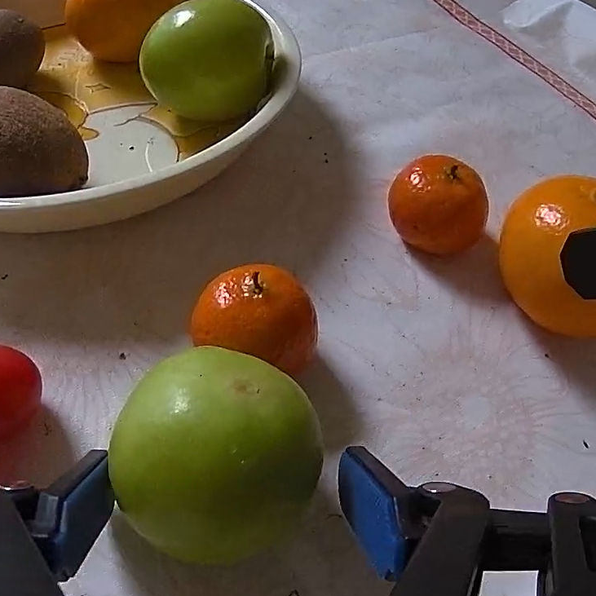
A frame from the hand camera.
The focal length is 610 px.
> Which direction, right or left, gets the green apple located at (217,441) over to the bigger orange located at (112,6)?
left
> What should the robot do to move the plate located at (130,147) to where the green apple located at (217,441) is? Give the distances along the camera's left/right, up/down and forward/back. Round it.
4 cm to the right; 10 cm down; 12 cm back
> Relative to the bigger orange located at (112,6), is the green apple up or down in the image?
down
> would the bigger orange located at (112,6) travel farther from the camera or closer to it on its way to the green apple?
closer
